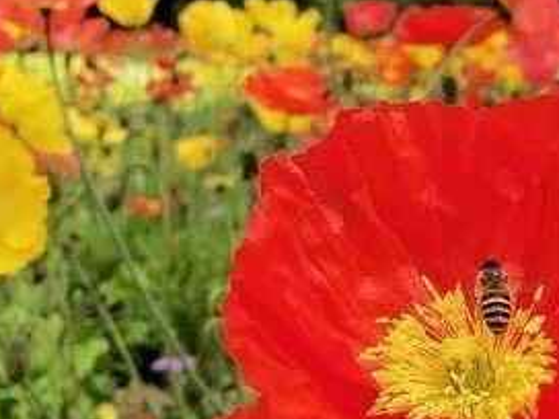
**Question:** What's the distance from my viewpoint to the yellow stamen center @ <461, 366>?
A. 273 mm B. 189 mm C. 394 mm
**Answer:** C

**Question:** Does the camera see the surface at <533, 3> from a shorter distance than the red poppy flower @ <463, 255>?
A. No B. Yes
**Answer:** A

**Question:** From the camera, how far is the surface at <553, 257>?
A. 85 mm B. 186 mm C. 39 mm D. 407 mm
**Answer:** D

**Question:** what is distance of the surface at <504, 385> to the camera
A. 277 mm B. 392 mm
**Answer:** B

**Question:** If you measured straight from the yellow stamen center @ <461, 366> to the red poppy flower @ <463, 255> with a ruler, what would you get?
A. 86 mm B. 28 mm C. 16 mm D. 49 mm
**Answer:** B

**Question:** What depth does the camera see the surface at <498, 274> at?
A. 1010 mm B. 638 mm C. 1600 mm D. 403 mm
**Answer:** D

